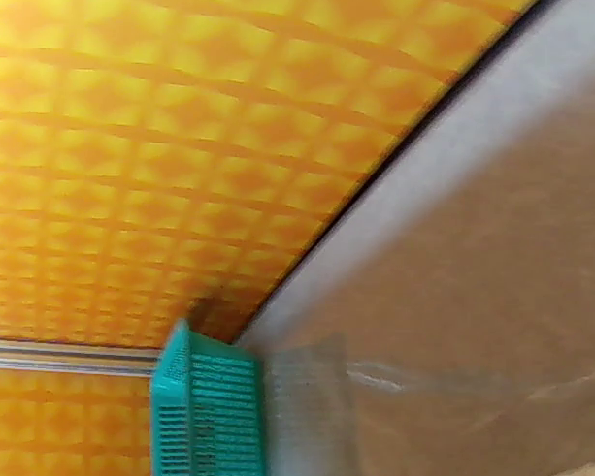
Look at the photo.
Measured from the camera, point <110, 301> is 79.0cm away.
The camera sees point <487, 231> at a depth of 40.4cm.
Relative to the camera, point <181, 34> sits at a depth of 43.5cm.
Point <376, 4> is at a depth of 42.1cm.
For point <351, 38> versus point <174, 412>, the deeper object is point <174, 412>.
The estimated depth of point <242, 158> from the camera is 56.5cm.
